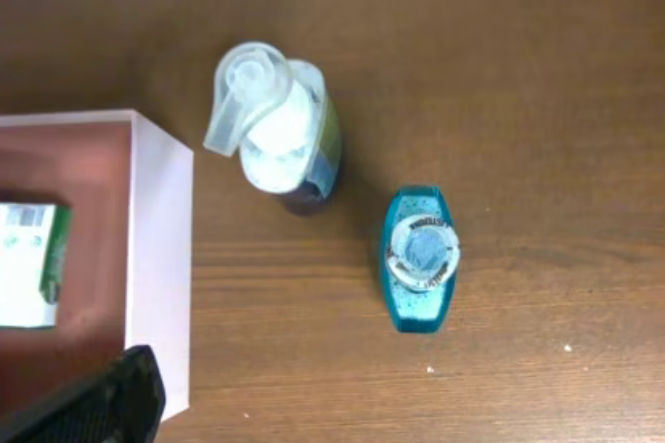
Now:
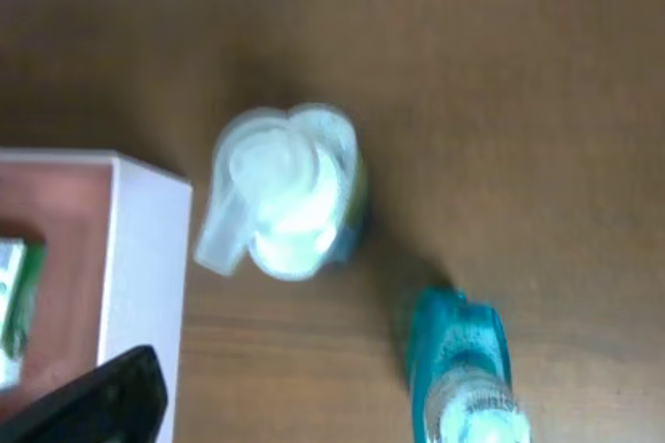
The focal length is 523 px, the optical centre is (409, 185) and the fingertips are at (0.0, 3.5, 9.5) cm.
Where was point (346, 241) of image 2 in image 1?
[322, 168]
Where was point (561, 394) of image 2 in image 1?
[519, 297]
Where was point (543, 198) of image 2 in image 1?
[488, 137]
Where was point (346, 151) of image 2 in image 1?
[317, 89]
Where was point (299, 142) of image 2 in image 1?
[279, 66]
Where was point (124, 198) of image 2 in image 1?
[141, 149]
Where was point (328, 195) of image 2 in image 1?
[302, 113]
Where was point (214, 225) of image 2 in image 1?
[216, 121]
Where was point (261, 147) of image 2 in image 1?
[249, 62]
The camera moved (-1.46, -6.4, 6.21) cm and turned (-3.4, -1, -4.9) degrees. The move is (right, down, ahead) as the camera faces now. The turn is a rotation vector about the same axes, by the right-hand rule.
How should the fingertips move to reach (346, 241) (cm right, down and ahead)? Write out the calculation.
Match in image 1: (322, 168)
Lens distortion: small
With the camera's turn undone = (322, 168) rotated by (3.4, 1, 4.9) degrees = (334, 130)
Parallax in y = 130 − 241 = -111 px
Pixels from centre = 130 − 185 = -55 px
Depth = (focal length × move down − pixels from centre × move ahead) ÷ parallax = (523 × (-6.4) − (-55) × 6.21) ÷ (-111) = (-3347.2 − (-341.55)) ÷ (-111) = -3005.65 ÷ (-111) = 27.1 cm
Right of the camera = (x − centre x) × depth ÷ focal length = (346 − 409) × 27.1 ÷ 523 = -3.3 cm
Down from the camera = (y − centre y) × depth ÷ focal length = (241 − 185) × 27.1 ÷ 523 = 2.9 cm
Offset = (right, down, depth) − fingertips = (-3.3, 2.9, 27.1) − (0.0, 3.5, 9.5) = (-3.3, -0.6, 17.6) cm
Between the fingers? no
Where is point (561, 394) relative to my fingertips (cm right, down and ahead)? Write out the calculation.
Match in image 1: (519, 297)
Lens distortion: small
With the camera's turn undone = (519, 297) rotated by (3.4, 1, 4.9) degrees = (519, 275)
Parallax in y = 275 − 394 = -119 px
Pixels from centre = 275 − 185 = 90 px
Depth = (focal length × move down − pixels from centre × move ahead) ÷ parallax = (523 × (-6.4) − 90 × 6.21) ÷ (-119) = (-3347.2 − 558.9) ÷ (-119) = -3906.1 ÷ (-119) = 32.8 cm
Right of the camera ≈ 9.6 cm
Down from the camera ≈ 13.3 cm
Offset = (right, down, depth) − fingertips = (9.6, 13.3, 32.8) − (0.0, 3.5, 9.5) = (9.6, 9.8, 23.3) cm
Between the fingers? no
